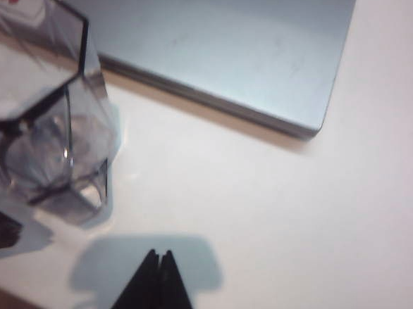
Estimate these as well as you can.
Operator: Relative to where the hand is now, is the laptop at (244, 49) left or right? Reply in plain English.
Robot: Relative to my fingers, the laptop at (244, 49) is on my right.
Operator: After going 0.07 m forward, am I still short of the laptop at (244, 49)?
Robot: Yes.
